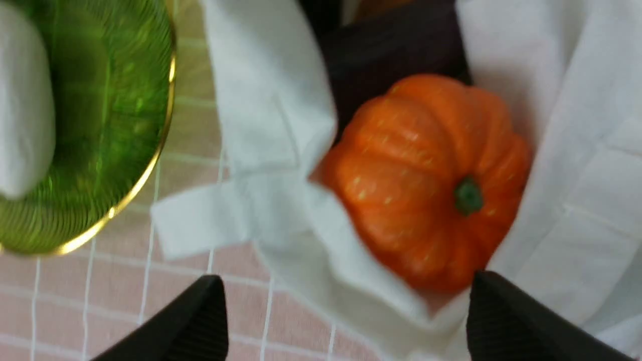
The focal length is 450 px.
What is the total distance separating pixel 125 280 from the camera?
0.342 metres

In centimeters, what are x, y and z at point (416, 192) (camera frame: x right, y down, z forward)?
(2.9, 0.1, 15.4)

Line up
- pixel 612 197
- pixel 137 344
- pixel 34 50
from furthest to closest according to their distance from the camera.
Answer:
pixel 34 50 → pixel 612 197 → pixel 137 344

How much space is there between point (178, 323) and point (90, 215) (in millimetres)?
281

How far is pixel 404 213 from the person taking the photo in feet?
0.507

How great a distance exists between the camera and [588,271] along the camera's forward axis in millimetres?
151

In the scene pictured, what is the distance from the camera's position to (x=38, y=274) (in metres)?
0.358

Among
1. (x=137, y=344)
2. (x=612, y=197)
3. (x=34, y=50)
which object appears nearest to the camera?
(x=137, y=344)

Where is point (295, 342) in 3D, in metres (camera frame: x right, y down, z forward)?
(-0.024, 0.108, 0.319)

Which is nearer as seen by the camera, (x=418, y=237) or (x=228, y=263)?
(x=418, y=237)

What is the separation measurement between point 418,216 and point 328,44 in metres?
0.104

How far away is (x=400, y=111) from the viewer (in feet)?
0.523

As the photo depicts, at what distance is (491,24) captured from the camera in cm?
20.3

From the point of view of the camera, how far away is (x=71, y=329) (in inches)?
13.83

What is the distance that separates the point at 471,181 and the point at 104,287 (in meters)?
0.296

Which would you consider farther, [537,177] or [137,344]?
[537,177]

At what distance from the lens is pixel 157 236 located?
13.25 inches

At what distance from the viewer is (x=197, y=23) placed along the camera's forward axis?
321mm

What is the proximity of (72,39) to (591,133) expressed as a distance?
34.6 centimetres

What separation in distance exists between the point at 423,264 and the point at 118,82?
0.896 ft

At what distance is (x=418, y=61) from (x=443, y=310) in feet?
0.388

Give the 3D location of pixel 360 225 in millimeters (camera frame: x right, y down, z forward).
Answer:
(11, 13, 160)

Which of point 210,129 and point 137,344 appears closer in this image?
point 137,344
